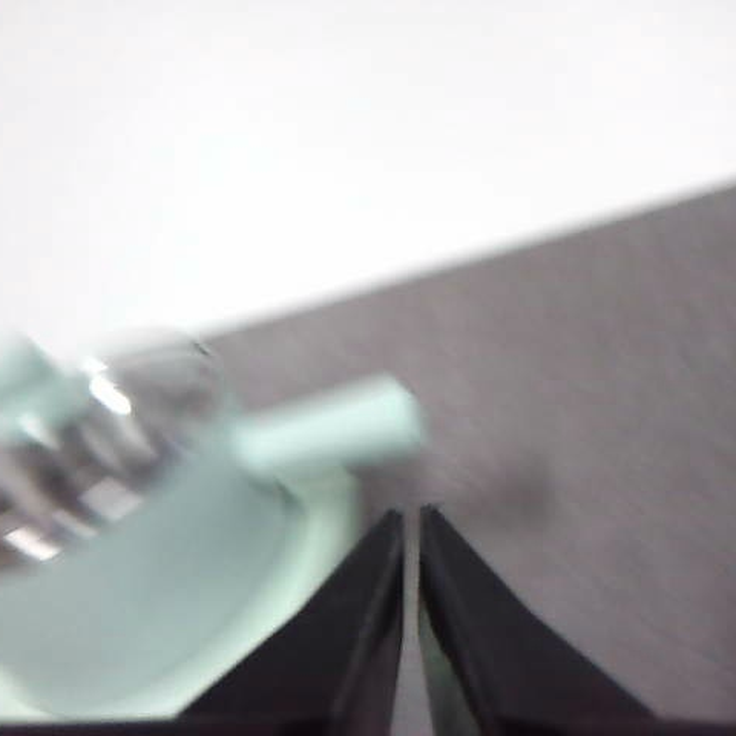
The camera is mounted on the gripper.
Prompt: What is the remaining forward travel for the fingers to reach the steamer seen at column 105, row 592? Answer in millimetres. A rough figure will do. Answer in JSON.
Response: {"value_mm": 118}

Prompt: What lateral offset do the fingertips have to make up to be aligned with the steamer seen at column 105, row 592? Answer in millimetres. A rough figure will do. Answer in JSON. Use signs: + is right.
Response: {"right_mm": -119}

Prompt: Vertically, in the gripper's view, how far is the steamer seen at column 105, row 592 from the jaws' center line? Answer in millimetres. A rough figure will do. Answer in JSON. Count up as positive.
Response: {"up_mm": -110}

